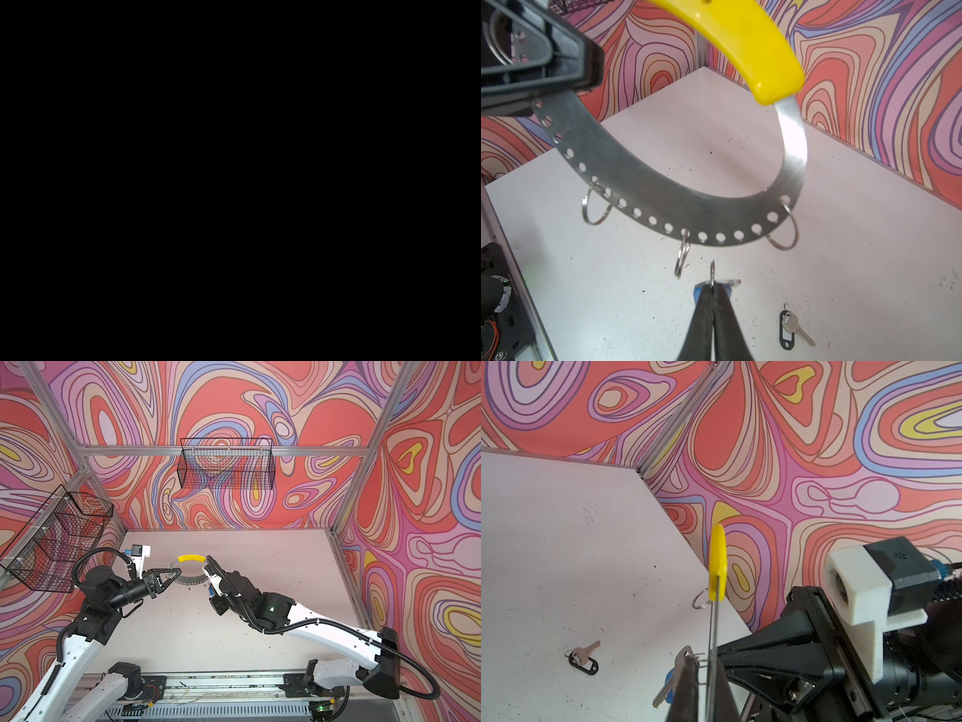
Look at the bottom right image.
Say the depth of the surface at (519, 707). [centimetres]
31.8
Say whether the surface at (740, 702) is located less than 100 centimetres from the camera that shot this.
Yes.
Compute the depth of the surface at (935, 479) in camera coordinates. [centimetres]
65.6
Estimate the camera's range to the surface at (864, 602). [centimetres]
14.7
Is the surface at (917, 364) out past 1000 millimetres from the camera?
No.
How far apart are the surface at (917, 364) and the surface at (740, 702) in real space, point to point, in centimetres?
83.6
